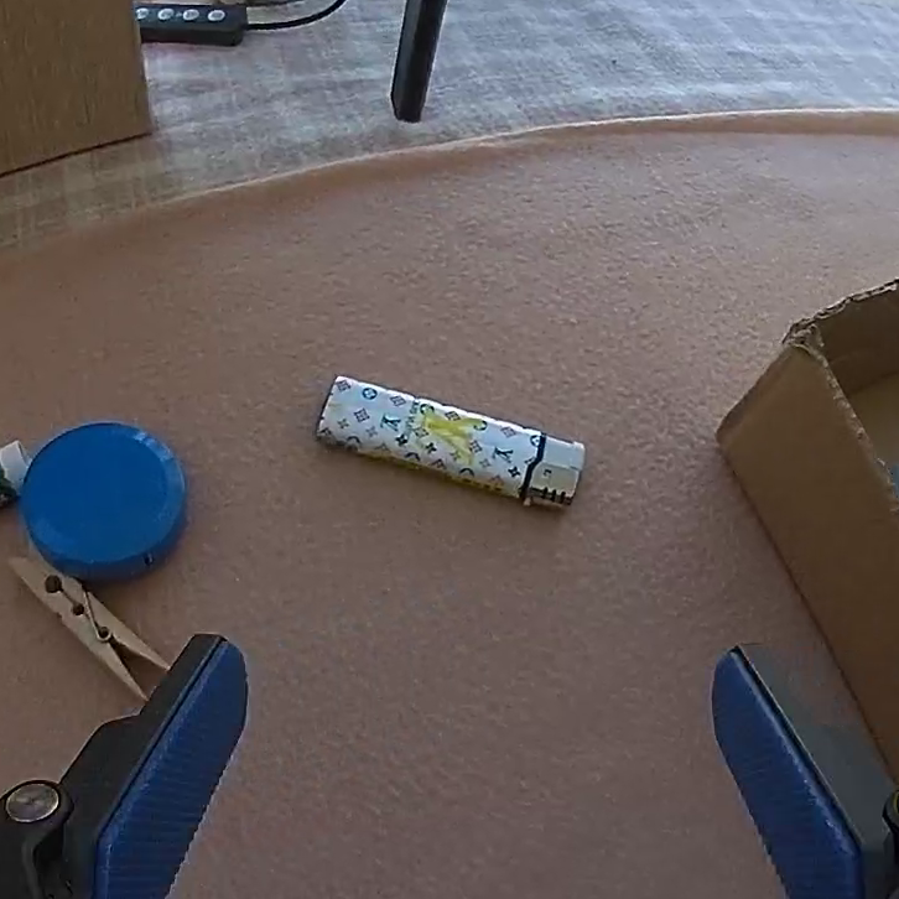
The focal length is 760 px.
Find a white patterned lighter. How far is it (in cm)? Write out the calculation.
Location: (453, 458)
Opposite edges: (323, 406), (579, 480)
Apparent size = sqrt((579 - 323)**2 + (480 - 406)**2) = 266 px
Real size ~ 8.2 cm
Depth = focal length * real size / apparent size = 760 * 8.2 / 266 = 23.4 cm
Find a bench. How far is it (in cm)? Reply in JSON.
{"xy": [540, 242], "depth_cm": 29.0}
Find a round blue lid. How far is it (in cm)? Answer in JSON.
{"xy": [103, 504], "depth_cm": 19.9}
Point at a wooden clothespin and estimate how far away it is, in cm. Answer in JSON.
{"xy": [88, 625], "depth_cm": 18.5}
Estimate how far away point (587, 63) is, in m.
0.364
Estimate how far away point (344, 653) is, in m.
0.206
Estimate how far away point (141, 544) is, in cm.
19.7
